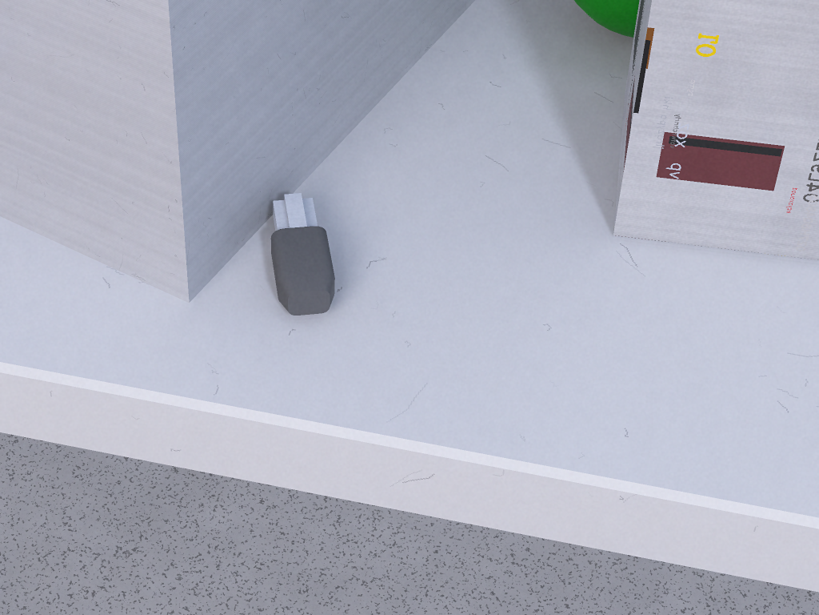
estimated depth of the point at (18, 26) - 0.47 m
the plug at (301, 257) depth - 0.50 m
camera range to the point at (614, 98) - 0.58 m
